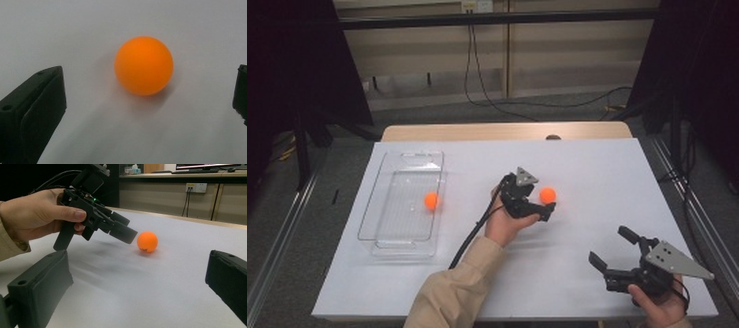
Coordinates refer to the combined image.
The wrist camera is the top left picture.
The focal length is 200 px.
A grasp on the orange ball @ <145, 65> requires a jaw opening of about 4 centimetres.
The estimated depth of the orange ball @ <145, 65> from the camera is 12 centimetres.
